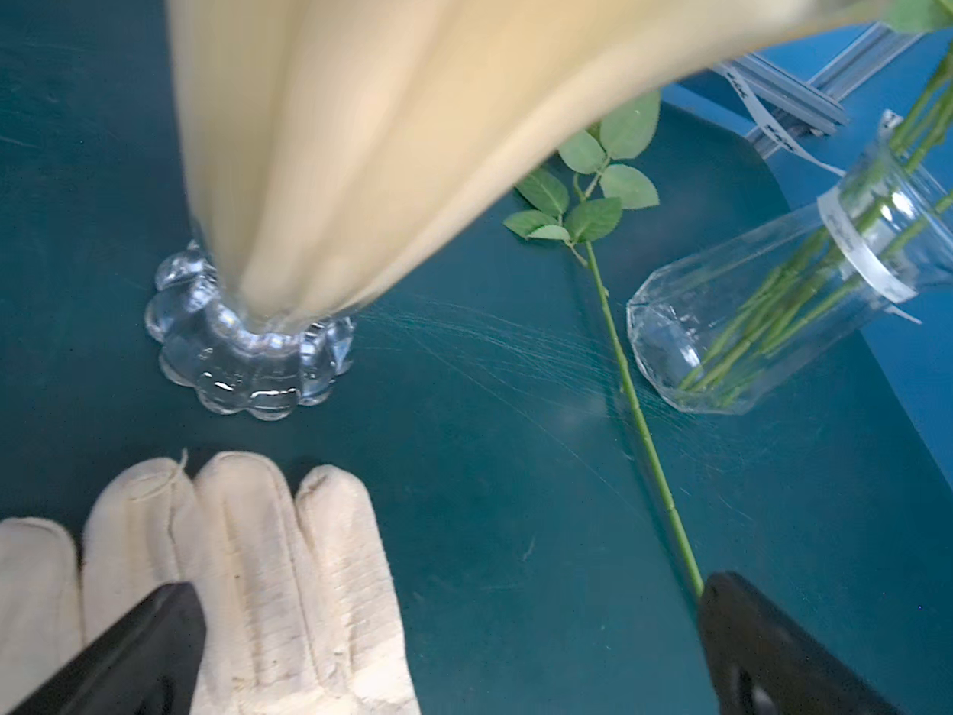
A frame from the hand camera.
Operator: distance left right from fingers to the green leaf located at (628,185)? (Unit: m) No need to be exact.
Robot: That's 0.14 meters right.
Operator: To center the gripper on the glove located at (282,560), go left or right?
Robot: Confirmed: left.
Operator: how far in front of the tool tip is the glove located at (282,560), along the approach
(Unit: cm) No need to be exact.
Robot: It's 6 centimeters.
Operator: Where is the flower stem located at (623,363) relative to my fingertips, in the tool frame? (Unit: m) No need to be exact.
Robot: Move the gripper 0.11 meters right, 0.11 meters down and 0.22 meters forward.
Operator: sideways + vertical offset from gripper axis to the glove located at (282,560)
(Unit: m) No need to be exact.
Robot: The alignment correction needed for the glove located at (282,560) in the gripper's frame is 0.06 meters left and 0.08 meters down.
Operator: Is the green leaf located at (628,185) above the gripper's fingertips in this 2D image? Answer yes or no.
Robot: Yes.
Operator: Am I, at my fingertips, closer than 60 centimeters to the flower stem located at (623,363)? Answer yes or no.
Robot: Yes
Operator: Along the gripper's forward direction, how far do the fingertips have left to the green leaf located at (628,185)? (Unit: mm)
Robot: It's 332 millimeters.
